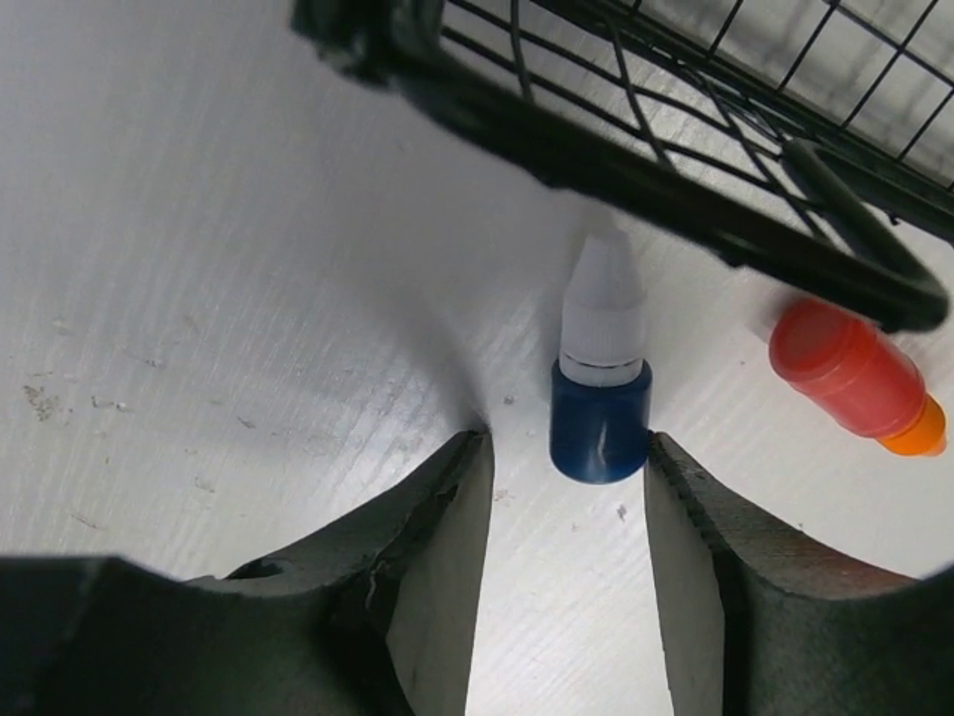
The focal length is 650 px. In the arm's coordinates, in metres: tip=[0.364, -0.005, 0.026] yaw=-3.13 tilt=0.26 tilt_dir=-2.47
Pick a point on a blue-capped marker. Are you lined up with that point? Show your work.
Blue-capped marker: at (602, 373)
Spot straight below the gripper: (567, 444)
Offset right in the image ~ 0.006 m
Offset up in the image ~ 0.027 m
Image right, in the arm's axes = (cos(yaw), sin(yaw)) = (cos(-3.13), sin(-3.13)) = (-1.000, -0.012)
Image up, in the arm's axes = (-sin(yaw), cos(yaw)) = (0.012, -1.000)
Move = offset right * image right + offset up * image up = 0.006 * (-1.000, -0.012) + 0.027 * (0.012, -1.000) = (-0.006, -0.027) m
Goal = tip + move = (0.364, -0.005) + (-0.006, -0.027) = (0.358, -0.032) m
Distance to move = sqrt((-0.006)**2 + (-0.027)**2) = 0.028 m
Lined up (within 0.02 m)? 0.028 >= 0.02, so no
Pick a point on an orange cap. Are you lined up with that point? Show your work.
Orange cap: at (921, 440)
Spot straight below the gripper: (567, 444)
Offset right in the image ~ 0.084 m
Offset up in the image ~ -0.003 m
Image right, in the arm's axes = (cos(yaw), sin(yaw)) = (cos(-3.13), sin(-3.13)) = (-1.000, -0.012)
Image up, in the arm's axes = (-sin(yaw), cos(yaw)) = (0.012, -1.000)
Move = offset right * image right + offset up * image up = 0.084 * (-1.000, -0.012) + (-0.003) * (0.012, -1.000) = (-0.084, 0.002) m
Goal = tip + move = (0.364, -0.005) + (-0.084, 0.002) = (0.280, -0.003) m
Distance to move = sqrt((-0.084)**2 + 0.002**2) = 0.084 m
Lined up (within 0.02 m)? 0.084 >= 0.02, so no
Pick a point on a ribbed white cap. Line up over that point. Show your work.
Ribbed white cap: at (602, 313)
Spot straight below the gripper: (567, 444)
Offset right in the image ~ 0.007 m
Offset up in the image ~ 0.038 m
Image right, in the arm's axes = (cos(yaw), sin(yaw)) = (cos(-3.13), sin(-3.13)) = (-1.000, -0.012)
Image up, in the arm's axes = (-sin(yaw), cos(yaw)) = (0.012, -1.000)
Move = offset right * image right + offset up * image up = 0.007 * (-1.000, -0.012) + 0.038 * (0.012, -1.000) = (-0.007, -0.038) m
Goal = tip + move = (0.364, -0.005) + (-0.007, -0.038) = (0.357, -0.043) m
Distance to move = sqrt((-0.007)**2 + (-0.038)**2) = 0.039 m
Already lined up (within 0.02 m)? 0.039 >= 0.02, so no
